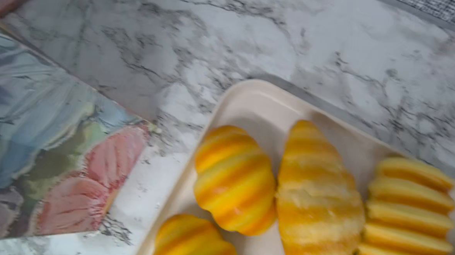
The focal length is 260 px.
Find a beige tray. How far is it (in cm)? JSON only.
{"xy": [258, 106], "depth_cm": 25.3}
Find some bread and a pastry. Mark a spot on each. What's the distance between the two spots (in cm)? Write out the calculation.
Bread: at (318, 197), depth ≈ 18.4 cm
Pastry: at (235, 184), depth ≈ 19.5 cm
Offset across the image ≈ 6.0 cm
Depth offset = 19.5 - 18.4 = 1.1 cm
Straight-line distance = √(offset across the image² + depth offset²) = √(6.0² + 1.1²) = 6.1 cm
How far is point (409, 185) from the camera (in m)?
0.193
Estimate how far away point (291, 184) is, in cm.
19.6
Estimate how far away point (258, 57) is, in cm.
26.6
